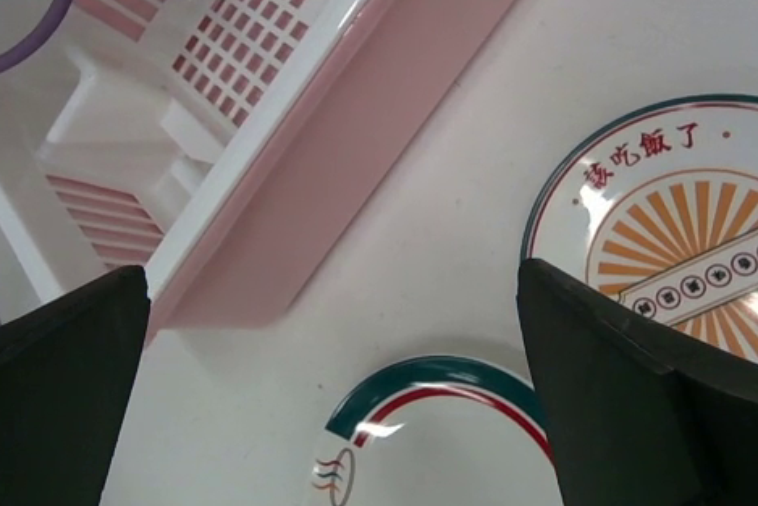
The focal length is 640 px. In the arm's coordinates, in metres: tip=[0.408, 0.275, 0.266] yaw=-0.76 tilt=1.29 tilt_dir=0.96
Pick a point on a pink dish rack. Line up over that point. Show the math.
Pink dish rack: at (259, 42)
Spot straight below the gripper: (557, 370)
Error right in the picture: about -0.191 m
Error up in the picture: about 0.259 m
Picture right, in the arm's axes = (cos(yaw), sin(yaw)) = (cos(-0.76), sin(-0.76)) = (0.725, -0.689)
Picture up, in the arm's axes = (-sin(yaw), cos(yaw)) = (0.689, 0.725)
Move = error right * picture right + error up * picture up = -0.191 * (0.725, -0.689) + 0.259 * (0.689, 0.725) = (0.040, 0.319) m
Target = tip + move = (0.408, 0.275) + (0.040, 0.319) = (0.448, 0.594) m
Distance to move = sqrt(0.040^2 + 0.319^2) = 0.321 m
Lined up before the move (within 0.02 m)? 0.321 >= 0.02, so no
